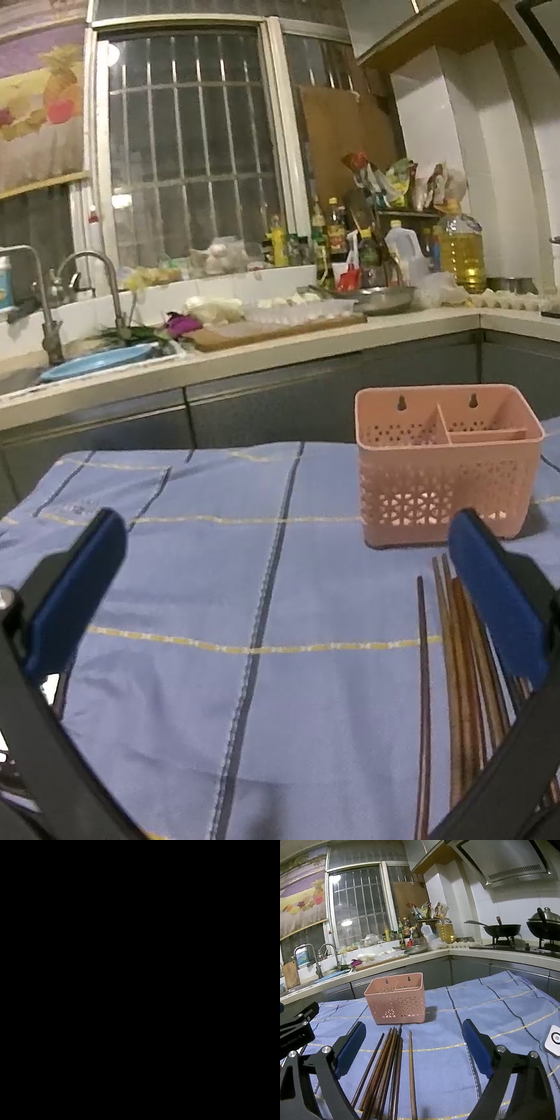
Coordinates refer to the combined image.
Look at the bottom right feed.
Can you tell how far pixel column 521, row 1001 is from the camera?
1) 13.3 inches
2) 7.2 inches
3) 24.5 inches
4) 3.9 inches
1)
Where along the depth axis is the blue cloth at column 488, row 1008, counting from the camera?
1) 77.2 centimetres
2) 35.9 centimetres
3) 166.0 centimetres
2)
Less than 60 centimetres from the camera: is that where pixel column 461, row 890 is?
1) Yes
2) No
2)
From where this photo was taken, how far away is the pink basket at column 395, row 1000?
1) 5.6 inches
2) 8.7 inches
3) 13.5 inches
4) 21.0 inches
3)
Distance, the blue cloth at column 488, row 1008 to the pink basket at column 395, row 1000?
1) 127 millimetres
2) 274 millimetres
2)
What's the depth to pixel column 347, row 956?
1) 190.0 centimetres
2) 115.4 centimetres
2)
